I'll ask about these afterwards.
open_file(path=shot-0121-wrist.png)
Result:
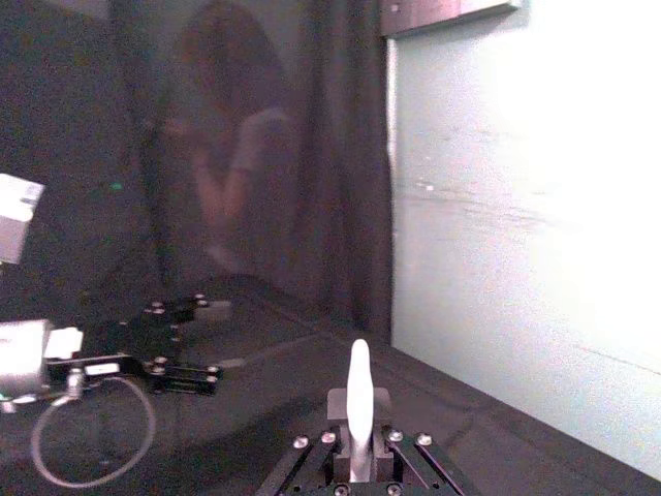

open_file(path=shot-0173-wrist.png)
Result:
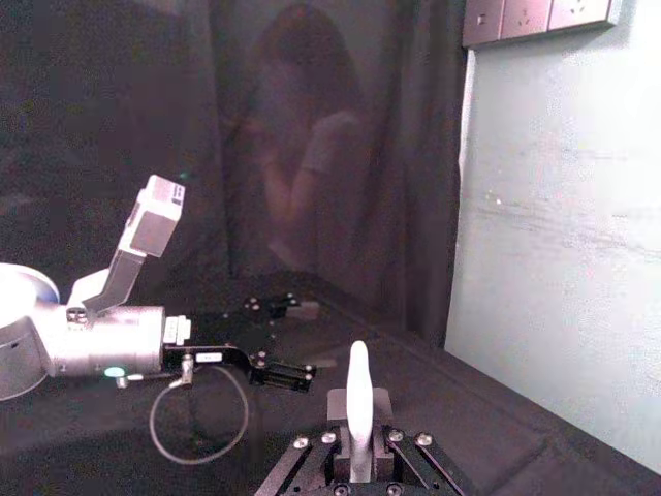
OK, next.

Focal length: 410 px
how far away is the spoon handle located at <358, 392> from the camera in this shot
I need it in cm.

14.1 cm

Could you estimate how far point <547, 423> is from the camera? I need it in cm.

44.3 cm

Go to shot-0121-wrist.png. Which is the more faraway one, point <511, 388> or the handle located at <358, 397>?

point <511, 388>

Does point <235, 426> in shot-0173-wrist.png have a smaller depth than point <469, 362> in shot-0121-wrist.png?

yep

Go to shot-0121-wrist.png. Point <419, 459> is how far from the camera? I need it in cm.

11.9 cm

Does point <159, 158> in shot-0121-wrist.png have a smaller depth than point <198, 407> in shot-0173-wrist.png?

nope

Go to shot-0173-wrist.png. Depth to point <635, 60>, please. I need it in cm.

60.6 cm

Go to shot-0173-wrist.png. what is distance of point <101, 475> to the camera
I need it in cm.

36.1 cm

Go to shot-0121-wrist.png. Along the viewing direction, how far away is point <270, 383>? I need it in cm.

49.0 cm

